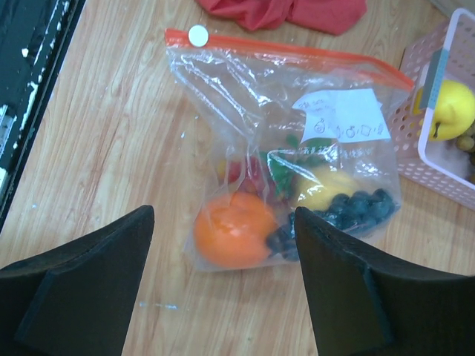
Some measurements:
Operator: What sideways direction in this view does the red cloth at (330, 16) need to be moved for it to be in line with the gripper?
Robot: left
Operator: On which side of the orange zip strip does the gripper appear in the picture, right or left?
Robot: left
Operator: If the orange zip strip were pushed to the red cloth at (330, 16), would it move closer to the viewer or farther from the viewer?
Robot: farther
